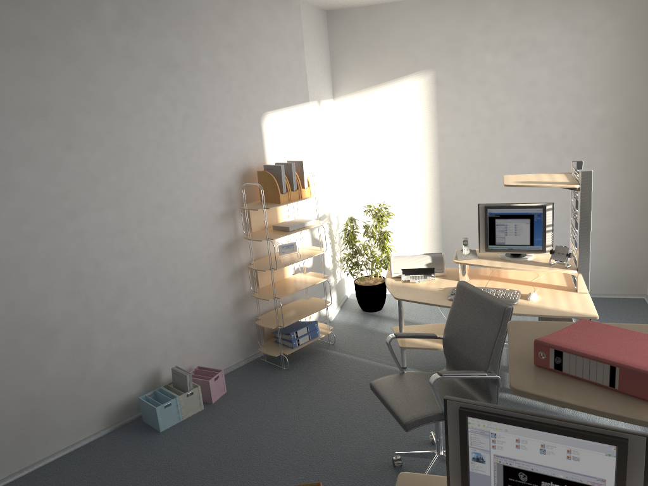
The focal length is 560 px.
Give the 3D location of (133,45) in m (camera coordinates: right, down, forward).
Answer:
(-1.31, -1.36, 3.85)

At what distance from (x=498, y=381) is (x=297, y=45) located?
3.37m

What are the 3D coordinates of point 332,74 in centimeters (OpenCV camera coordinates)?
(9, -173, 577)

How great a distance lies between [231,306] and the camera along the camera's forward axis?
4.72m

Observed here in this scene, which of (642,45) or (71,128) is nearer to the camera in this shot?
(71,128)

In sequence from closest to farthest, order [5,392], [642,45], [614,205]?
[5,392], [642,45], [614,205]

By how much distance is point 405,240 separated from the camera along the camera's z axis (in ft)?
19.8

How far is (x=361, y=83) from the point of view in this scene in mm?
5711

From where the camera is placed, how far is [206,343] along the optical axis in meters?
4.58

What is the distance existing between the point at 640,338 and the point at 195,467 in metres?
2.90

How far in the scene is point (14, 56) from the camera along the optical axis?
131 inches

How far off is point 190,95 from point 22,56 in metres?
1.17

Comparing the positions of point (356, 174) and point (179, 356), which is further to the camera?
point (356, 174)

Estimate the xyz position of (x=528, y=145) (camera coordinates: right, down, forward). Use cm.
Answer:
(197, -94, 541)

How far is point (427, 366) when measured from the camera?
454 centimetres

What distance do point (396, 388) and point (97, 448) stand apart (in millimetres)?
2149

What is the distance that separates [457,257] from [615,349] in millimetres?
2916

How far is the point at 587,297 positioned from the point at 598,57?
2.53 m

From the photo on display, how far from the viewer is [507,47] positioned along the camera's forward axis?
523 centimetres

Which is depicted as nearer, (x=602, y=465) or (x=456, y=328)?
(x=602, y=465)

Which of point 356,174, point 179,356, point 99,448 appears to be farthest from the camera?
point 356,174

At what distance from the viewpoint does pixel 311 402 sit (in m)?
4.16

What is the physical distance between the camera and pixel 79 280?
376cm
